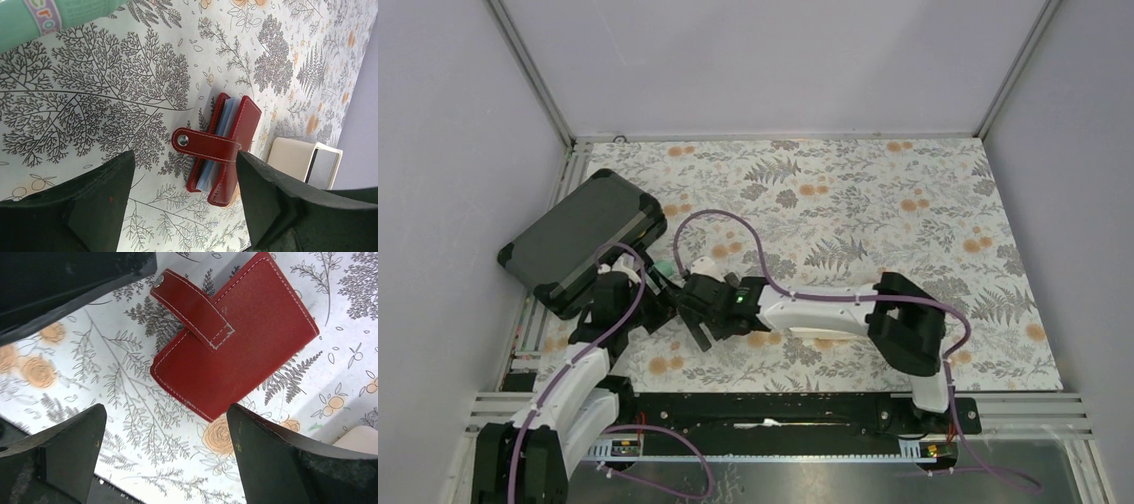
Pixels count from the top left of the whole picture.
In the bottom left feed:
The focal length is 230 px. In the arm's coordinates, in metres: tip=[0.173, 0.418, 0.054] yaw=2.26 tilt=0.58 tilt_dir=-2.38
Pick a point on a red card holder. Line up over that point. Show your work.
Red card holder: at (237, 341)
Going straight down, the gripper lands at: (169, 385)
Offset right in the picture ~ 0.047 m
Offset up in the picture ~ 0.041 m
Picture right, in the arm's axes = (cos(yaw), sin(yaw)) = (cos(2.26), sin(2.26)) = (-0.636, 0.772)
Picture up, in the arm's axes = (-sin(yaw), cos(yaw)) = (-0.772, -0.636)
Move = offset right * picture right + offset up * picture up = 0.047 * (-0.636, 0.772) + 0.041 * (-0.772, -0.636) = (-0.062, 0.010) m
New position = tip + move = (0.173, 0.418) + (-0.062, 0.010) = (0.111, 0.428) m
Distance to move = sqrt((-0.062)**2 + 0.010**2) = 0.063 m
Lined up to begin with (within 0.02 m)? 0.063 >= 0.02, so no
